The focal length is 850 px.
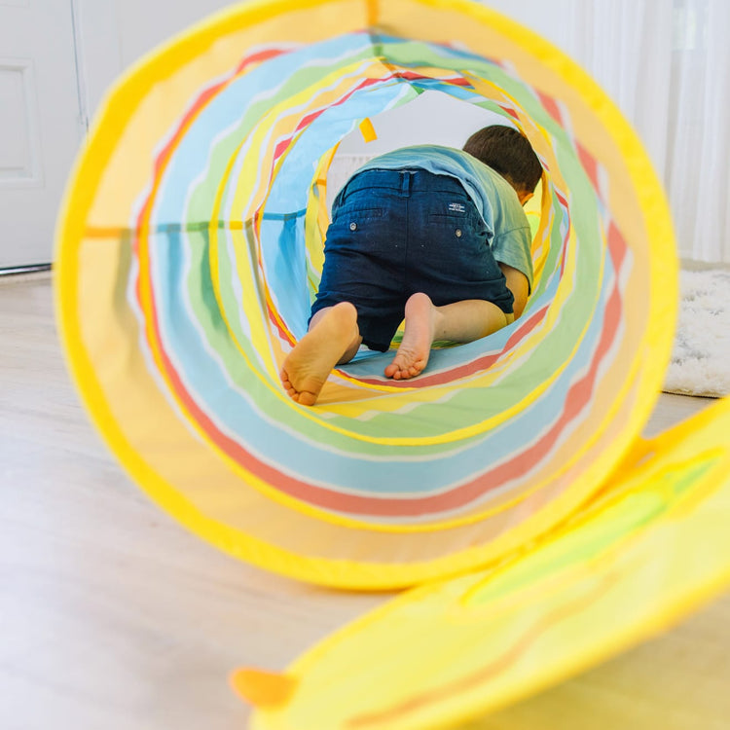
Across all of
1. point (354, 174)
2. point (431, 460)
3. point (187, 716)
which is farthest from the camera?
point (354, 174)

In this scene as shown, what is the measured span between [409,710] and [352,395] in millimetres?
913

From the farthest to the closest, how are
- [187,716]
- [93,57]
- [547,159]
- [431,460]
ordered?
[93,57], [547,159], [431,460], [187,716]

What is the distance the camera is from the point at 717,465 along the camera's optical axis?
679 millimetres

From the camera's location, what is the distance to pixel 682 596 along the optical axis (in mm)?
473

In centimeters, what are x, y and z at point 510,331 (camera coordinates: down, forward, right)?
(-6, 161, 28)

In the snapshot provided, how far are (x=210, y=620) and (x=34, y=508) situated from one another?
36 cm

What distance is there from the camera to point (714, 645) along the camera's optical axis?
2.40 feet

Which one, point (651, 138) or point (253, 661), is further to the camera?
point (651, 138)

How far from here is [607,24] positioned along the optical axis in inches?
131

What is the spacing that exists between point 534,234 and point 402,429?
117 cm

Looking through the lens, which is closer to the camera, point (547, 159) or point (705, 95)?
point (547, 159)

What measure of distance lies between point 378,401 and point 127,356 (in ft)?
1.86

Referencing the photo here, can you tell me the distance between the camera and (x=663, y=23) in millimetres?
3213

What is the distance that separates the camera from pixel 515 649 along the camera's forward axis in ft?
1.66

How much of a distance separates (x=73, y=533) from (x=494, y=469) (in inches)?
19.7

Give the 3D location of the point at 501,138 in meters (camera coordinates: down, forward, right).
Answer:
(-0.53, 1.97, 0.32)

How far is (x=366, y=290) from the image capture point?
1576mm

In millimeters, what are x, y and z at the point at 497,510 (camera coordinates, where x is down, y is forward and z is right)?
(160, 928, 146)

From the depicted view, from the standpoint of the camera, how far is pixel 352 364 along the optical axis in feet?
5.21

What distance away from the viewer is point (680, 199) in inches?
132

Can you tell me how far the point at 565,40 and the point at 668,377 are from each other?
7.71 ft

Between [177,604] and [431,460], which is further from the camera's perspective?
[431,460]
